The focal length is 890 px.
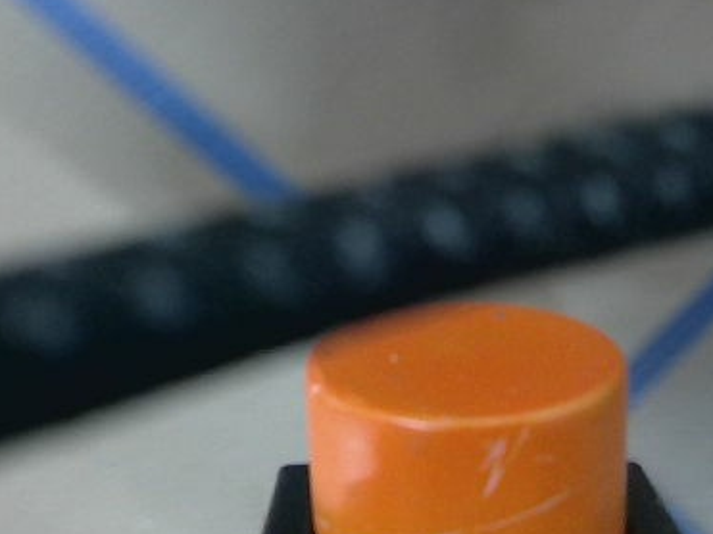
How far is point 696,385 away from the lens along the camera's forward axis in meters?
0.24

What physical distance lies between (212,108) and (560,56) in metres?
0.09

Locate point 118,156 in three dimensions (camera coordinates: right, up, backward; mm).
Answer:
(-65, 30, -243)

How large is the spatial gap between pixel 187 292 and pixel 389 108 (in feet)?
0.30

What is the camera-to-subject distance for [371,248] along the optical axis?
184 mm

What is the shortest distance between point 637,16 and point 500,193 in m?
0.07

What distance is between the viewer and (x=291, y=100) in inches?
9.29

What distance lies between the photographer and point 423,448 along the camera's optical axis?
12.1 cm

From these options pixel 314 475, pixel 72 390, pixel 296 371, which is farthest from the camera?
pixel 296 371

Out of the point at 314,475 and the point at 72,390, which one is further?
the point at 72,390

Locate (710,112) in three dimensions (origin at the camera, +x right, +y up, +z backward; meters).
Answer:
(0.092, 0.040, -0.228)

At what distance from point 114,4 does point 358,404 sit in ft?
0.50

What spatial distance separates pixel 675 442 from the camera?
24.9cm

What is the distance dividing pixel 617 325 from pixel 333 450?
0.14 m

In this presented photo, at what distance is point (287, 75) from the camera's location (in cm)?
23.4

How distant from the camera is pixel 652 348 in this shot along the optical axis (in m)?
0.24

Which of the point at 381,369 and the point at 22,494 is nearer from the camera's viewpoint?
the point at 381,369

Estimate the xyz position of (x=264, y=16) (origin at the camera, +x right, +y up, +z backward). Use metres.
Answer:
(-0.024, 0.066, -0.230)

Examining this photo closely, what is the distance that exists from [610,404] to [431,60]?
12.8cm

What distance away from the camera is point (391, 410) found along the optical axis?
0.409 feet

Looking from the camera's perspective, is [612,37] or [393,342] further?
[612,37]

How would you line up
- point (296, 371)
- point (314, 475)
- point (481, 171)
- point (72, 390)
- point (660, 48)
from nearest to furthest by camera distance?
point (314, 475) < point (72, 390) < point (481, 171) < point (660, 48) < point (296, 371)

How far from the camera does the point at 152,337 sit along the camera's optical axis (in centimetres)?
16.6
